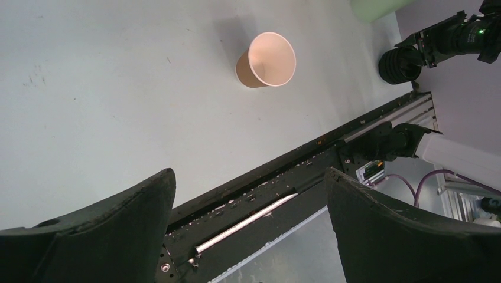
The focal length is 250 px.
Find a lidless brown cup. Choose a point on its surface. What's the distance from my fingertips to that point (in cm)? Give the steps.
Where the fingertips would meet: pixel (249, 172), depth ≈ 14.9 cm
Lidless brown cup: pixel (269, 58), depth ≈ 47.5 cm
Forward = object depth - fingertip depth = 47.5 - 14.9 = 32.6 cm
Right of the fingertips ≈ 3.5 cm
Down from the fingertips ≈ -17.5 cm
Distance = sqrt(forward^2 + right^2 + down^2) = sqrt(32.6^2 + 3.5^2 + (-17.5)^2) = 37.2 cm
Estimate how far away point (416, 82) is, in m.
0.781
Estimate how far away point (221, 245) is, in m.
0.468
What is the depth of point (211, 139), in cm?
46.2
